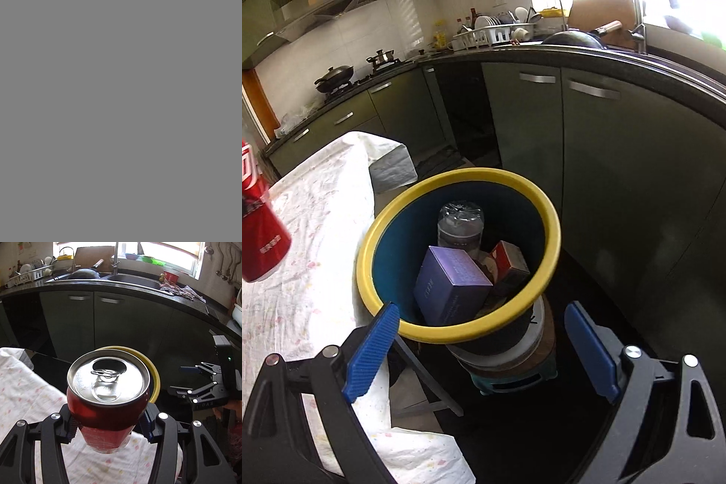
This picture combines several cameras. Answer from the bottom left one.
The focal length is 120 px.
1. Need the closer of the surface at [17, 382] and the surface at [64, 392] to the camera.
I'd say the surface at [17, 382].
2. Compute the depth of the surface at [190, 295] in camera coordinates. In inches, please. No need to be exact.
Roughly 24 inches.
3. Is the separation between the surface at [106, 282] and the camera under 9 inches?
No
